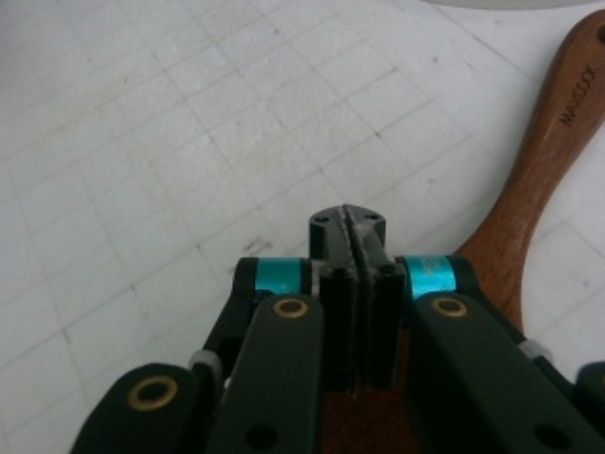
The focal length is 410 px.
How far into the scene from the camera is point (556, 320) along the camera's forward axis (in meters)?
0.109

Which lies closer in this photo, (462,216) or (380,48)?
(462,216)

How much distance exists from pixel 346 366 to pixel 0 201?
143 millimetres

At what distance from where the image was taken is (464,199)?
127 mm

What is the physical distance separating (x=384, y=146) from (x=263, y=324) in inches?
3.60

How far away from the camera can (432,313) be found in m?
0.068

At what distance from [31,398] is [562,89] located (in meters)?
0.185

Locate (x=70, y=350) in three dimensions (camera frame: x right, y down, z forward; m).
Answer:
(-0.069, 0.037, 0.122)

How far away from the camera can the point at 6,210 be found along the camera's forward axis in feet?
0.483

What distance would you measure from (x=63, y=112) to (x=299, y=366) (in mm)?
159

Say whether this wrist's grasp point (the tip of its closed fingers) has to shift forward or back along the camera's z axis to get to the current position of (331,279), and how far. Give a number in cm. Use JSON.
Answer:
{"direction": "back", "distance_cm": 3.6}

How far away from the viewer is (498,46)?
150mm

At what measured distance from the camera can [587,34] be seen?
13.3 centimetres

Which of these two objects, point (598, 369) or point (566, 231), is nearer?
point (598, 369)

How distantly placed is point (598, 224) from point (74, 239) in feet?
0.538

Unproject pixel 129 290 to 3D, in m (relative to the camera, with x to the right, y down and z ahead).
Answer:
(-0.054, 0.020, 0.128)

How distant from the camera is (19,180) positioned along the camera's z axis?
152mm

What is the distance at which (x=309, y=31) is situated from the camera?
16.6 centimetres

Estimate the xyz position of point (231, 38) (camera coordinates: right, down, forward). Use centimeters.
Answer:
(-2.9, -7.8, 17.0)

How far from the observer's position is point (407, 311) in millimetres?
78

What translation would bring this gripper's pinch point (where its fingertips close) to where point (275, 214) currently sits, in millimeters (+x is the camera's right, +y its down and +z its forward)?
(-17, -10, 20)

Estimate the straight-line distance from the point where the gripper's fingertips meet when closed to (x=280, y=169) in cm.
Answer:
4.1

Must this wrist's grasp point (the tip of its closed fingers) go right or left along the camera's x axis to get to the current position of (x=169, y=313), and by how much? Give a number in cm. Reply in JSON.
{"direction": "left", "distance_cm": 4.9}

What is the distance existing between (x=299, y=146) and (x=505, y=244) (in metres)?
0.072

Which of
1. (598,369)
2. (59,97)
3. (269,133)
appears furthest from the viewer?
(59,97)

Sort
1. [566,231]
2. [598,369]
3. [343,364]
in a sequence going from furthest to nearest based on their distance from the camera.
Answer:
1. [566,231]
2. [343,364]
3. [598,369]

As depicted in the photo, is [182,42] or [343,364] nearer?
[343,364]
